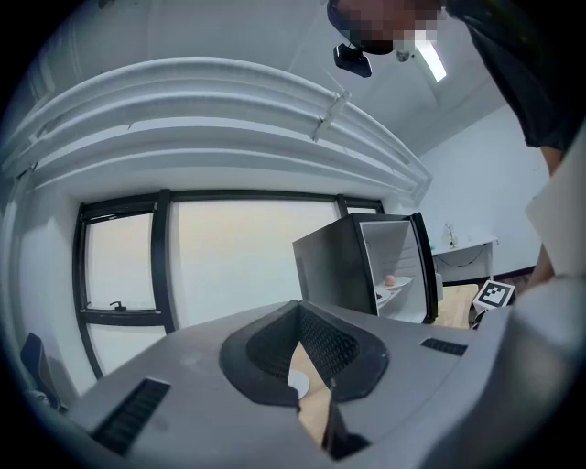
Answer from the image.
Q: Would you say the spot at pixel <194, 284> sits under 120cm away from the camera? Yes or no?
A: yes
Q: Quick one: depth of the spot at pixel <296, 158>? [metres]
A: 1.056m
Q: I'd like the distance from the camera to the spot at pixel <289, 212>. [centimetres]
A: 125.6cm
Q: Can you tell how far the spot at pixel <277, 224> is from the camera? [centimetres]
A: 117.1cm
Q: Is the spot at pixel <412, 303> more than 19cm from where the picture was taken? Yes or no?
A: yes
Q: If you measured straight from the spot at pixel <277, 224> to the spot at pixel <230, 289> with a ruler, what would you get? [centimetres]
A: 63.4cm
